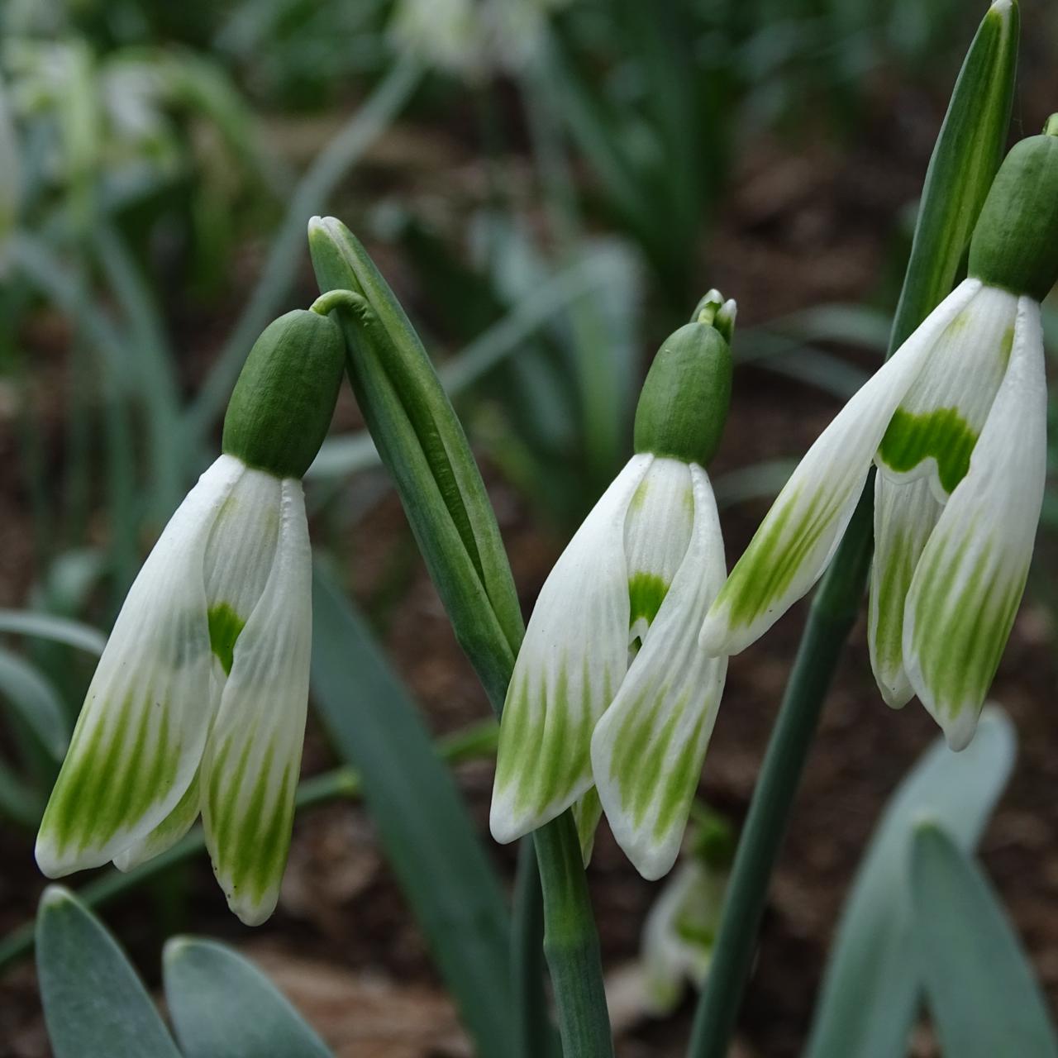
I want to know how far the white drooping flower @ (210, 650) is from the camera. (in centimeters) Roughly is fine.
Along the camera's viewing axis, the white drooping flower @ (210, 650) is 11 cm out.
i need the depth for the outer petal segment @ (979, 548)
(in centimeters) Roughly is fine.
From the lens, the outer petal segment @ (979, 548) is about 10 cm away.
